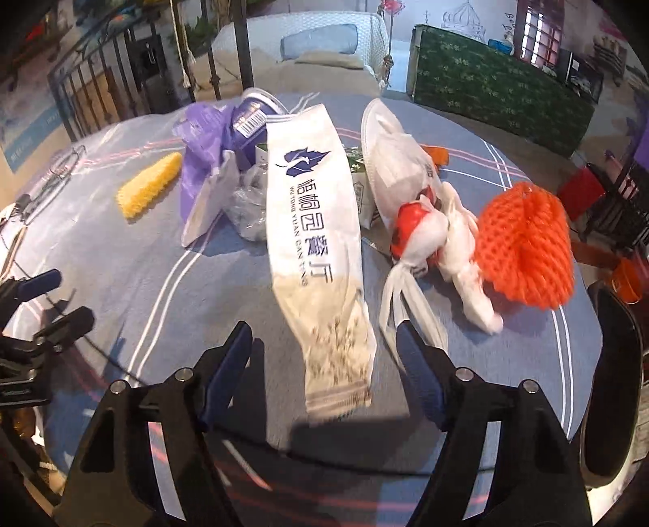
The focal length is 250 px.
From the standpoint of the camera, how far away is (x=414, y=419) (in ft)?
0.36

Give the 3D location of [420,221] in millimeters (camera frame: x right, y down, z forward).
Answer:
(49, -21, 124)

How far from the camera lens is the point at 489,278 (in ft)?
0.41

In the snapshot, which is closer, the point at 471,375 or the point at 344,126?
the point at 471,375

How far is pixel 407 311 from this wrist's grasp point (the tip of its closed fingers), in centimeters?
4.4

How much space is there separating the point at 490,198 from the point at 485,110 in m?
2.07

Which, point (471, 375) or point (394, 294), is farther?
point (394, 294)

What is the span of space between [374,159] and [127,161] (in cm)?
43.9

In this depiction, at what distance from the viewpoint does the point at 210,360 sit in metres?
0.08

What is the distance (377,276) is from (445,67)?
210.3 centimetres

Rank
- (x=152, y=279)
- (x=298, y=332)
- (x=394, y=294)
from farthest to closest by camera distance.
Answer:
(x=152, y=279), (x=394, y=294), (x=298, y=332)

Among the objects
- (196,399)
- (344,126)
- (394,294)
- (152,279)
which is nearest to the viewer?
(196,399)

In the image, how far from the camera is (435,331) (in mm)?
122

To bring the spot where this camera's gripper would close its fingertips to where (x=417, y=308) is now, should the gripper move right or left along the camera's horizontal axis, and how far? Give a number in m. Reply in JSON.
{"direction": "right", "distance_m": 0.047}

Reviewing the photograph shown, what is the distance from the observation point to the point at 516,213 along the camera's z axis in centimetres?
12.6

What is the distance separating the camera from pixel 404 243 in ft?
0.42

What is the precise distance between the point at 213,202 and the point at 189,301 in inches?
2.90

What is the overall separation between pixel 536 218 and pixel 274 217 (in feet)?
0.53

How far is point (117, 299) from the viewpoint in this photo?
0.15 meters

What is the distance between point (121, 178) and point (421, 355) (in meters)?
0.44

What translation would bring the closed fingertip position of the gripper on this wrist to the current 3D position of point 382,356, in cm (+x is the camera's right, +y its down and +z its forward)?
(3.0, 1.7, 0.4)

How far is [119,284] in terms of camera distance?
16.2 centimetres

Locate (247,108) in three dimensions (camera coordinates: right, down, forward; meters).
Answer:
(-0.080, -0.154, 0.205)

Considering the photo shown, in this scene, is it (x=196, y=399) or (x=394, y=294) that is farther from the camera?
(x=394, y=294)

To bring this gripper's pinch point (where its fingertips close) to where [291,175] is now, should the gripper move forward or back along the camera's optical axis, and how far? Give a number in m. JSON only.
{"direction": "forward", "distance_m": 0.021}

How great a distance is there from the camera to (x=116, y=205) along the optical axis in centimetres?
23.2

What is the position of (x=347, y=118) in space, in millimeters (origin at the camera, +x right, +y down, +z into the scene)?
(29, -216, 331)
